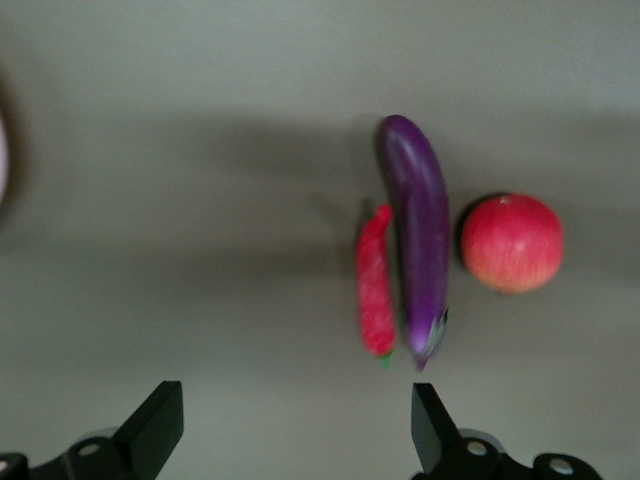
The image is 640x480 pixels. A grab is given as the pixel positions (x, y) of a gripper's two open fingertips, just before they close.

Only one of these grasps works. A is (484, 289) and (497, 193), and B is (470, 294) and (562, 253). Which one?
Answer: A

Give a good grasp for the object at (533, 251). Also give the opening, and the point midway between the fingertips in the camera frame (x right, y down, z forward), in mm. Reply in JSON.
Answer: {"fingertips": [[475, 282], [543, 197]], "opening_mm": 90, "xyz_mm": [158, -3, 329]}

